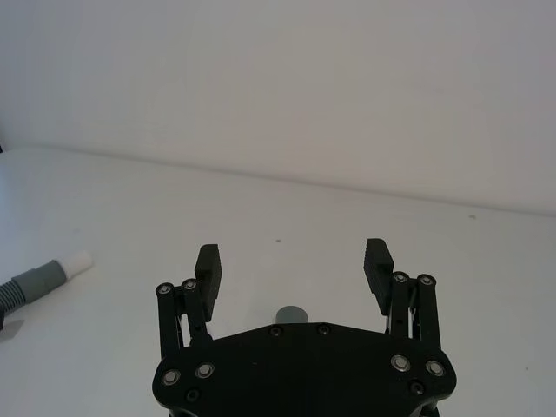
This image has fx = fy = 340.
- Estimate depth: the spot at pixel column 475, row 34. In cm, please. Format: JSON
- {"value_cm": 41.0}
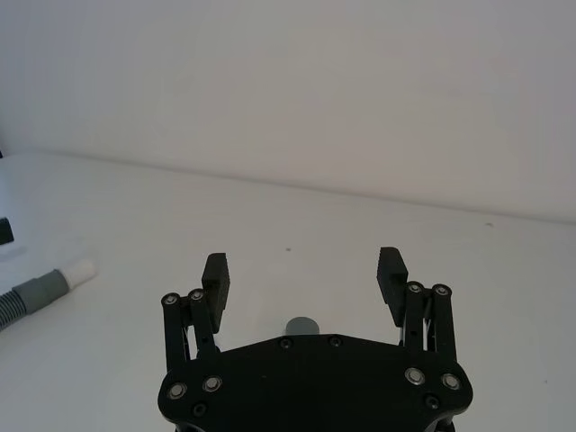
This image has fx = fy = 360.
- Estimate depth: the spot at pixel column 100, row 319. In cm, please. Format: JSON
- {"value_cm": 33.9}
